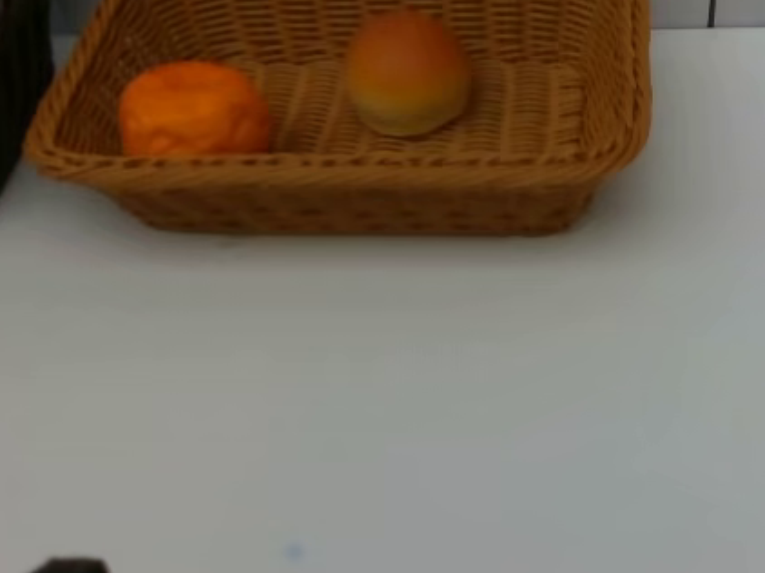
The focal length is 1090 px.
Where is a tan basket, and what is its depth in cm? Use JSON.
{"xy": [550, 22], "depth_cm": 61.9}
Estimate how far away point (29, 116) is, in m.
0.597
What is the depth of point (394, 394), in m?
0.480
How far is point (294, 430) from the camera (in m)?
0.470
